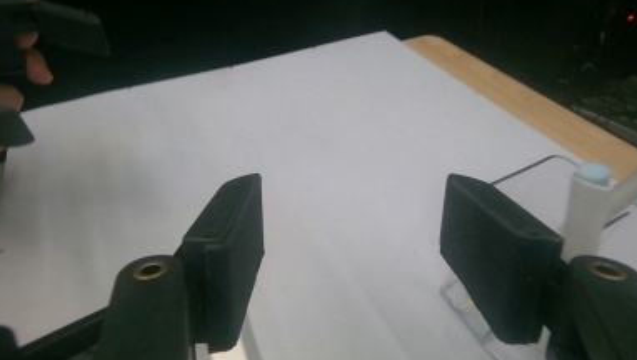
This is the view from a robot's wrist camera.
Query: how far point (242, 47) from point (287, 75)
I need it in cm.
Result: About 58.8cm.
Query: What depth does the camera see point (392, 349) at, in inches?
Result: About 8.9in.
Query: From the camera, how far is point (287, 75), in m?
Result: About 0.462m.
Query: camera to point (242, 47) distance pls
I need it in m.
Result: About 0.979m.
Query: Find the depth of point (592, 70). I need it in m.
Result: About 1.646m.
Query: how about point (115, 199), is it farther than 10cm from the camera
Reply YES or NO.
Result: YES.
